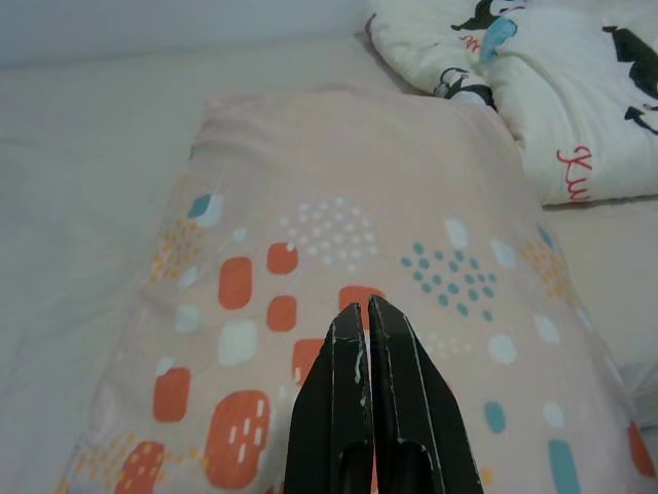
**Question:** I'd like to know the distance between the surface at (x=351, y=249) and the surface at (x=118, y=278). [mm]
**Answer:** 311 mm

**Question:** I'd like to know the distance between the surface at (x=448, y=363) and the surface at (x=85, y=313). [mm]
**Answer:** 379 mm

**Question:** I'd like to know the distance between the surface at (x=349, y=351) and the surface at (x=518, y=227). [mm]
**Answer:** 287 mm

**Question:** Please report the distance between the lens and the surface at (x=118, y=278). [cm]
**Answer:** 47.1 cm

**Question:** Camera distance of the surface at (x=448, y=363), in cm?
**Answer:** 25.0 cm

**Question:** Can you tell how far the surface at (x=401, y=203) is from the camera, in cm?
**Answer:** 32.1 cm

